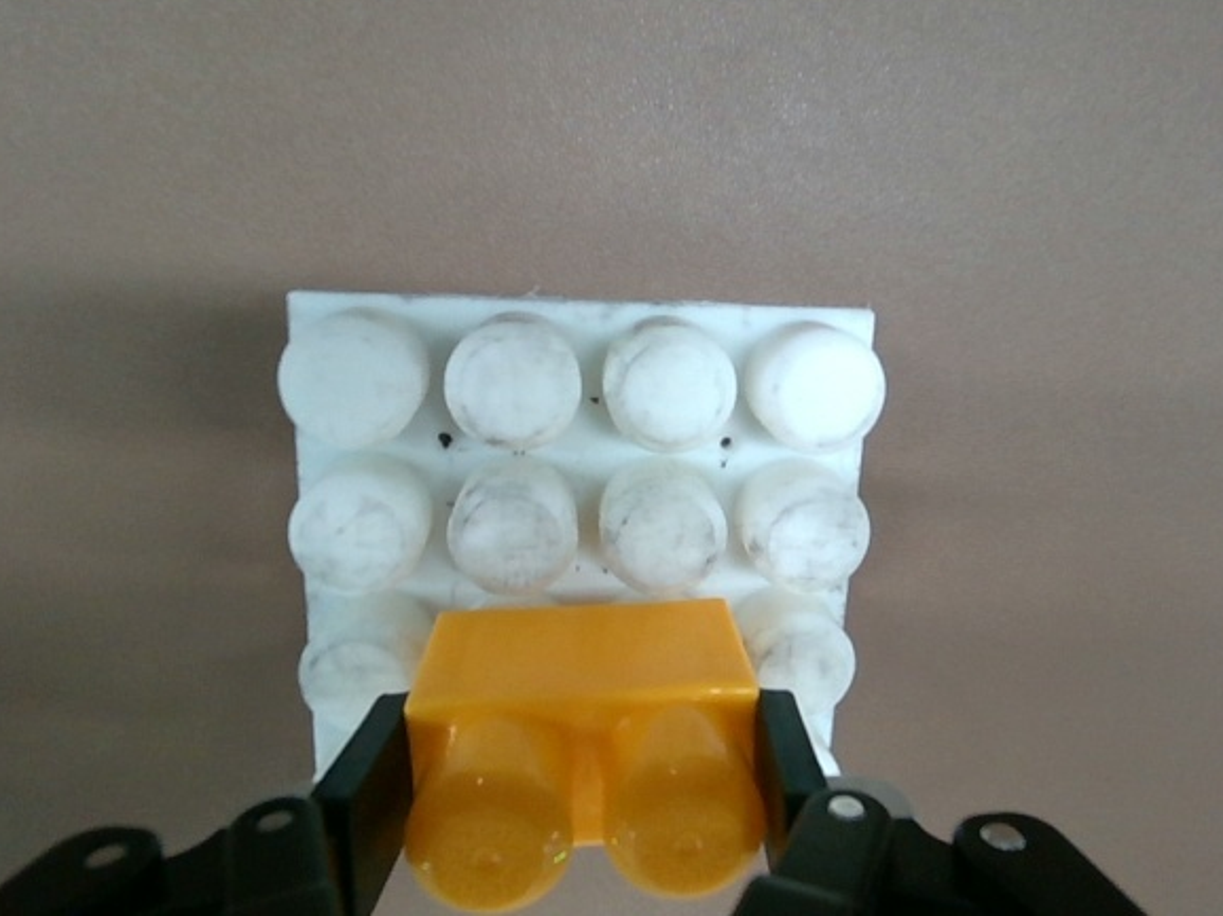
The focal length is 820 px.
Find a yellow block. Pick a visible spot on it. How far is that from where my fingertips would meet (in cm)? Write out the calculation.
Where the fingertips would meet: at (587, 727), depth: about 16.4 cm
Yellow block: at (570, 726), depth: about 14.3 cm
Forward = object depth - fingertip depth = 14.3 - 16.4 = -2.1 cm
Right of the fingertips: about -0.2 cm
Down from the fingertips: about -0.8 cm
Total distance = sqrt(forward^2 + right^2 + down^2) = sqrt((-2.1)^2 + (-0.2)^2 + (-0.8)^2) = 2.3 cm
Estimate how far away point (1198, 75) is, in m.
0.184
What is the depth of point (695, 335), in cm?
16.6
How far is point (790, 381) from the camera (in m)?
0.169
